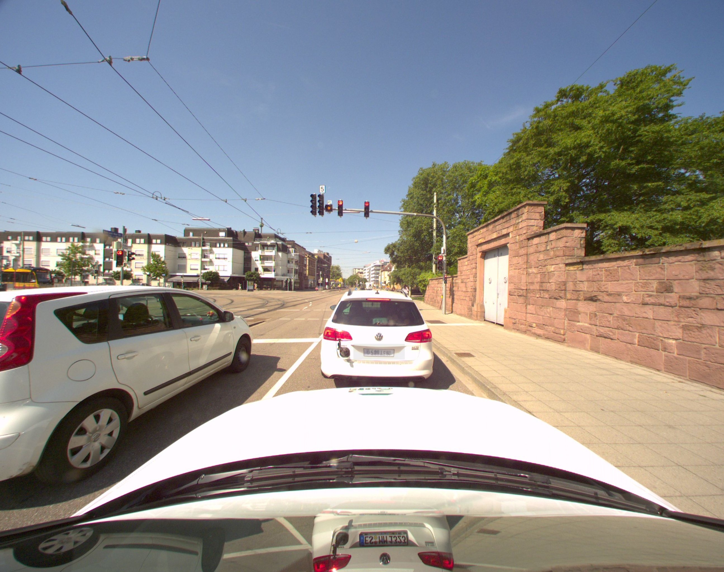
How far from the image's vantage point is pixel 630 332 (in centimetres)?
483

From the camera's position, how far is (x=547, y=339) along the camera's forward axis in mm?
6910

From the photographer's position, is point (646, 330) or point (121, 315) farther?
point (646, 330)

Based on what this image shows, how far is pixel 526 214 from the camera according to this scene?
795 cm

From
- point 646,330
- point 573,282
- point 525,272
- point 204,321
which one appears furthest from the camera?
point 525,272

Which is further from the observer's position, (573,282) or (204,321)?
(573,282)

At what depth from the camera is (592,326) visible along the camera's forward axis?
5650 mm

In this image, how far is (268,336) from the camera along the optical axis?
318 inches

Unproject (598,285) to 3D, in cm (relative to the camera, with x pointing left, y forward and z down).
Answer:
(-469, 550, 2)

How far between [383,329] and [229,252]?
70322 millimetres

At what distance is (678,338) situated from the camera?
160 inches

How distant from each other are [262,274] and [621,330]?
71.7 m

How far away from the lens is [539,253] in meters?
7.35

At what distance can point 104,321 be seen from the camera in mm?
2395

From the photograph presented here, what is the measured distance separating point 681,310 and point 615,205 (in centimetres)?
1137

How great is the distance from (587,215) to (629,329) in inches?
379

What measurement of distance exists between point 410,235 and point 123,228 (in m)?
19.5

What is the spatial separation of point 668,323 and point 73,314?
7352mm

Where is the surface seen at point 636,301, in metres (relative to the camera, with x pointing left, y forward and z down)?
(-4.70, 4.72, 0.29)

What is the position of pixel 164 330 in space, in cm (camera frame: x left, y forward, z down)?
(231, 310, 52)

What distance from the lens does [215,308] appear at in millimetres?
4182

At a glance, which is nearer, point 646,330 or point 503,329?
point 646,330

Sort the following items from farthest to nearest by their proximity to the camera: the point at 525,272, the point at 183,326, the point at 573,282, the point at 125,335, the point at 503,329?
the point at 503,329 > the point at 525,272 > the point at 573,282 > the point at 183,326 > the point at 125,335
